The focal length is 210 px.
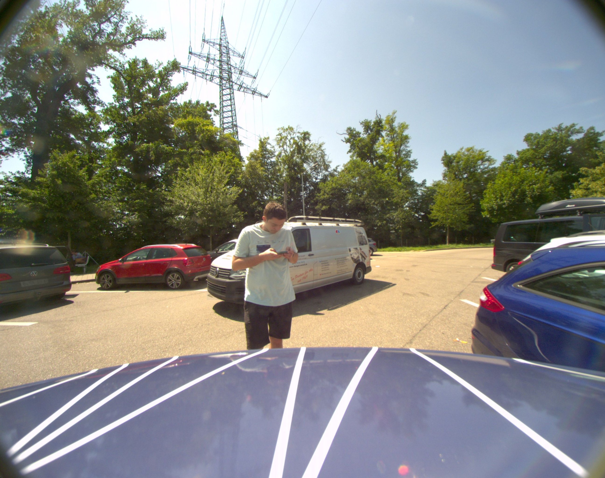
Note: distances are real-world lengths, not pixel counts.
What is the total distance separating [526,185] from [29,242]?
45.5 m

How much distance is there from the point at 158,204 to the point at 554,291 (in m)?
29.0

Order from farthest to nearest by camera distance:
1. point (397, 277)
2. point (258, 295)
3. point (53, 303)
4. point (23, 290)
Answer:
point (397, 277)
point (53, 303)
point (23, 290)
point (258, 295)

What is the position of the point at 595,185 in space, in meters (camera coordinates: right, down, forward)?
(18.95, -3.62, 13.80)

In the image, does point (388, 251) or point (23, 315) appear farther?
point (388, 251)

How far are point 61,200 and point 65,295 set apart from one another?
31.2 feet

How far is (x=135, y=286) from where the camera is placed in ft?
22.8

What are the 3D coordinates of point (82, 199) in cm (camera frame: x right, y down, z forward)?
(-1281, -240, 1232)

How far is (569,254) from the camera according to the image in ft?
10.8

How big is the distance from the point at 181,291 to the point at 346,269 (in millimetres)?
5427

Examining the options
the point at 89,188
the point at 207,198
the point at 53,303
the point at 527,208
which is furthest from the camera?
the point at 527,208

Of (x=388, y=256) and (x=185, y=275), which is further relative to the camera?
(x=388, y=256)

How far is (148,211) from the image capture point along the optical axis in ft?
68.5

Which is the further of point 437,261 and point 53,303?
point 437,261

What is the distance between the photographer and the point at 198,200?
16.5m

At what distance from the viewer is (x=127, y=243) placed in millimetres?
19374

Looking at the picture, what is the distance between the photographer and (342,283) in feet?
20.2

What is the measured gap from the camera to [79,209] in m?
11.7

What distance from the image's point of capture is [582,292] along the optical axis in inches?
51.8

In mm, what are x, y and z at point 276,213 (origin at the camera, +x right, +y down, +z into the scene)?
(-3233, -3248, 24893)

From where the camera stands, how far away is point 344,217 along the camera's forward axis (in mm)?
29421

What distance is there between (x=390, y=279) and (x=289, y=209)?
20.5 metres

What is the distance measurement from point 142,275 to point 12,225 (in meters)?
18.3
